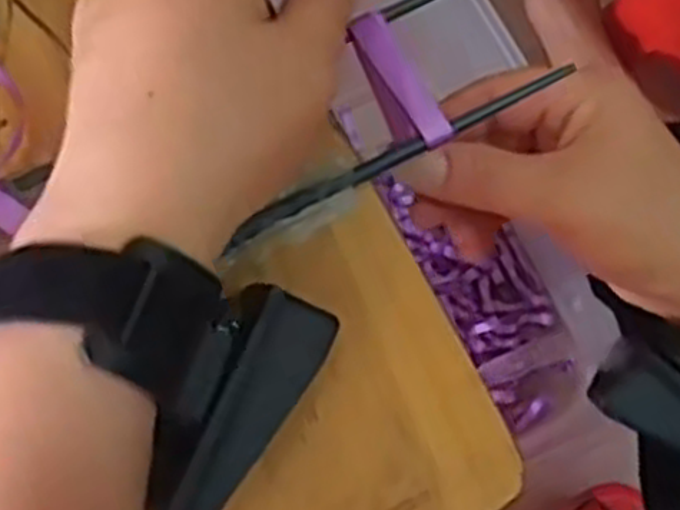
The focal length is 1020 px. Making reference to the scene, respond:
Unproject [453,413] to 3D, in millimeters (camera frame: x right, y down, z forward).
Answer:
(36, 48, 322)

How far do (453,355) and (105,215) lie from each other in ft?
0.396

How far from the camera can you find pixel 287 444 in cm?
32.8

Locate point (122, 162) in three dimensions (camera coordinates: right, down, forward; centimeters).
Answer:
(-5.6, -2.5, 27.1)

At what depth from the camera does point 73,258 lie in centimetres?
26.6

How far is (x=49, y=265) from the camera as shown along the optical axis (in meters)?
0.268

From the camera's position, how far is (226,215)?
0.278 meters

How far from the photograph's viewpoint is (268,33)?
291mm

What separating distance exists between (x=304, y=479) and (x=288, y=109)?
11.5 cm

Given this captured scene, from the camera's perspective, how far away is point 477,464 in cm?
32.0

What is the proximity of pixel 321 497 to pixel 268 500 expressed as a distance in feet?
0.056

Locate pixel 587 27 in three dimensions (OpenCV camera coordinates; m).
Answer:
(0.256, -0.234, 1.024)

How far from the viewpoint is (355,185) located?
0.342m

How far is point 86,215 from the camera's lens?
26.9 centimetres

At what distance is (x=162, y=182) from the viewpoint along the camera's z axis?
266mm
